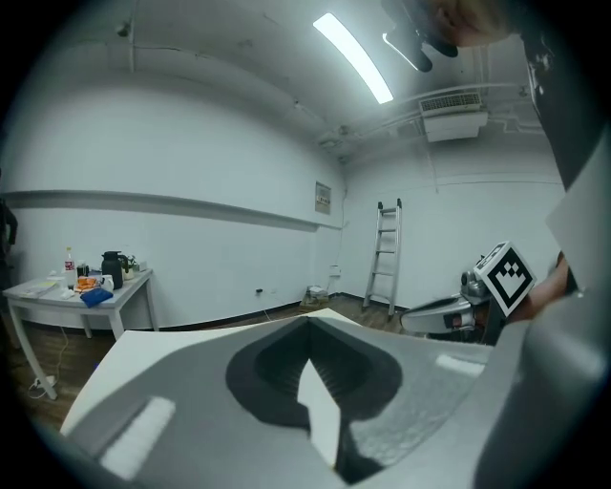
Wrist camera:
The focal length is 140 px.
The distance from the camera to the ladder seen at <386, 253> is 7 ft.
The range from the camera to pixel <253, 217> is 6 ft.
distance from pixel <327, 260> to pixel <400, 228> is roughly 5 ft
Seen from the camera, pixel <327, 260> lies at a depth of 9 ft.
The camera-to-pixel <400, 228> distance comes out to 7 ft.
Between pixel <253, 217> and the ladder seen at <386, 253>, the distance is 7 ft.
